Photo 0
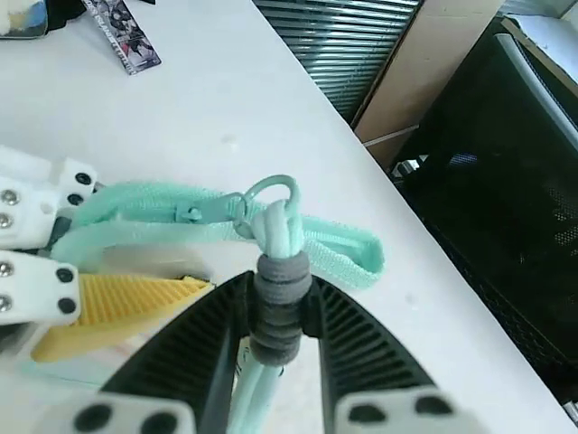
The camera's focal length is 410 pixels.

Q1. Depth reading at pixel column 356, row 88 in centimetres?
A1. 119.7

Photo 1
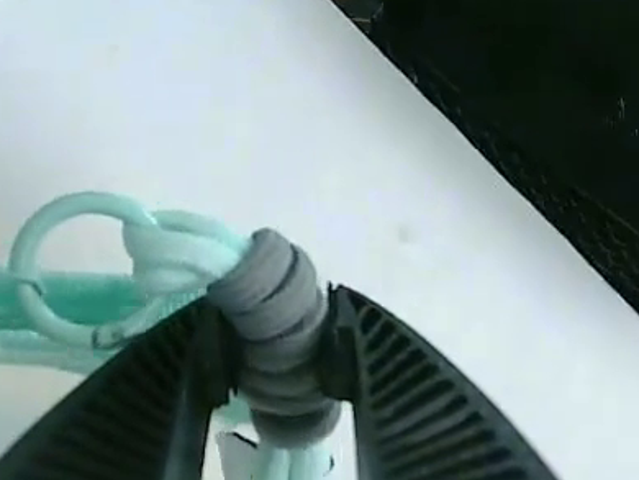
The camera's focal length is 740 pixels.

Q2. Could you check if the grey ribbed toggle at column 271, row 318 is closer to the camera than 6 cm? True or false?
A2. False.

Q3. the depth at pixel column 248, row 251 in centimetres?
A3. 12.9

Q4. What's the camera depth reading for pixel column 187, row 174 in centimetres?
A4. 40.9

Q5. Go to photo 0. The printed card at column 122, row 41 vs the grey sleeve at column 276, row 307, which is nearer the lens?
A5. grey sleeve

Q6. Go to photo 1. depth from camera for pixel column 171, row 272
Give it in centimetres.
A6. 12.7

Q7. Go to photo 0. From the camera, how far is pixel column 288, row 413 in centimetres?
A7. 33.0

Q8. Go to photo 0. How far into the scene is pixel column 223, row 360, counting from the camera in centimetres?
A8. 9.6

